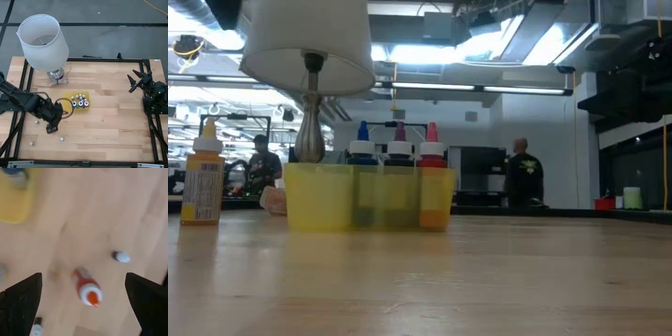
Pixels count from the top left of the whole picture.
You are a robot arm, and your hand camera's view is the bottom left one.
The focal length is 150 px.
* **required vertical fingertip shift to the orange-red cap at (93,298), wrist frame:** Down by 2.7 inches.
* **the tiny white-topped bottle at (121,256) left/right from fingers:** Right by 3.8 inches.
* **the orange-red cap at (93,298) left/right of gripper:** Right.
